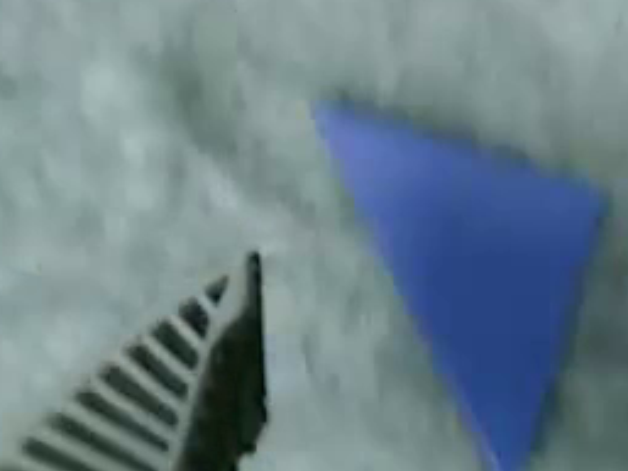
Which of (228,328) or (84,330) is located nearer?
(228,328)

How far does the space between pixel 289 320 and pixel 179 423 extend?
8.5 centimetres

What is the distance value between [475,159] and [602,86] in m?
0.025

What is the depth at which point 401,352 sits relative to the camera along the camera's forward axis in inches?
7.08

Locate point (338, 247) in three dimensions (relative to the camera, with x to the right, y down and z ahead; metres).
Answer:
(0.004, 0.002, 0.183)

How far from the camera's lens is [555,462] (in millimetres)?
175

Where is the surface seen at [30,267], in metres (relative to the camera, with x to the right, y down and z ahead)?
(-0.047, 0.005, 0.189)

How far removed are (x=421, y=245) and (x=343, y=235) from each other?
1.4 cm

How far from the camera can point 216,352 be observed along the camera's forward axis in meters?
0.107

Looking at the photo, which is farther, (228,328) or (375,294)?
(375,294)

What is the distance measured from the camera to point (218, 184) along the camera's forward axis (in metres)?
0.186

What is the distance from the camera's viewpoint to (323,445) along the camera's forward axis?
7.12 inches

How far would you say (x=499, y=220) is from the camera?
174mm

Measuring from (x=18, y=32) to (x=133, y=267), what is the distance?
4.5cm

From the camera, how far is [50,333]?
18.8 cm

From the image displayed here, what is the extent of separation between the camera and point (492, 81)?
0.593 feet

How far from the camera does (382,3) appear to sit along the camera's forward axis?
0.184 meters

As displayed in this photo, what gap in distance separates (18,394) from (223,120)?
0.182 feet

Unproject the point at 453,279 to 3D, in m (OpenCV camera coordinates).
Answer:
(0.022, 0.007, 0.176)

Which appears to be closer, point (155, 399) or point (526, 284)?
point (155, 399)
